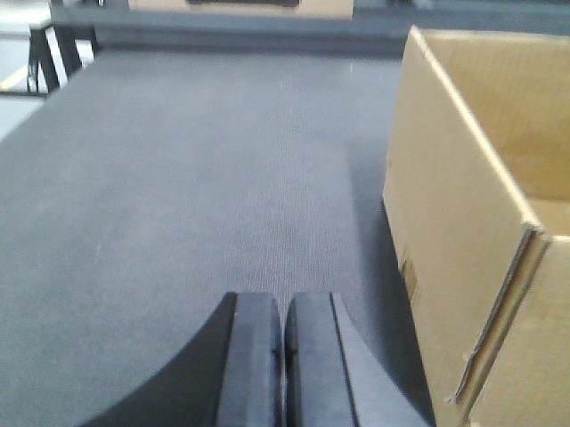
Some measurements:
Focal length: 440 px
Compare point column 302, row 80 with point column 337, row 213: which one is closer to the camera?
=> Point column 337, row 213
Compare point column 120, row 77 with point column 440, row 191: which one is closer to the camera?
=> Point column 440, row 191
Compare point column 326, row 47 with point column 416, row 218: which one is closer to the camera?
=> Point column 416, row 218
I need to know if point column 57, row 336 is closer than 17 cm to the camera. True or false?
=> False
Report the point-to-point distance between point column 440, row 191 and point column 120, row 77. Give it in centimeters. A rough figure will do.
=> 71 cm
